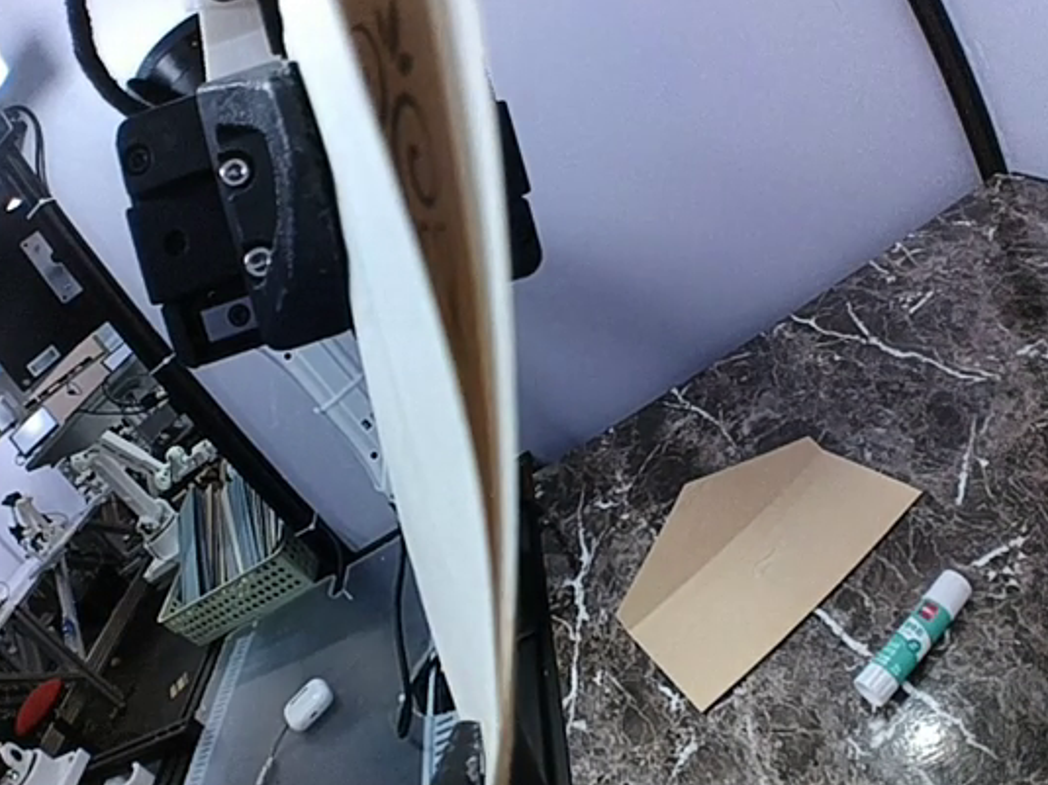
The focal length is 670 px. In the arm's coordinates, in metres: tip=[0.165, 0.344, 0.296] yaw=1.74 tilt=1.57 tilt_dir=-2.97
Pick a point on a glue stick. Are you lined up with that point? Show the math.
Glue stick: at (945, 598)
Going straight down, the gripper lands: below the image
Error right in the image ~ 0.139 m
Error up in the image ~ 0.175 m
Image right, in the arm's axes = (cos(yaw), sin(yaw)) = (cos(1.74), sin(1.74)) = (-0.168, 0.986)
Image up, in the arm's axes = (-sin(yaw), cos(yaw)) = (-0.986, -0.168)
Move = error right * image right + error up * image up = 0.139 * (-0.168, 0.986) + 0.175 * (-0.986, -0.168) = (-0.196, 0.108) m
Goal = tip + move = (0.165, 0.344) + (-0.196, 0.108) = (-0.031, 0.452) m
Distance to move = sqrt((-0.196)**2 + 0.108**2) = 0.224 m
Lined up (within 0.02 m)? 0.224 >= 0.02, so no
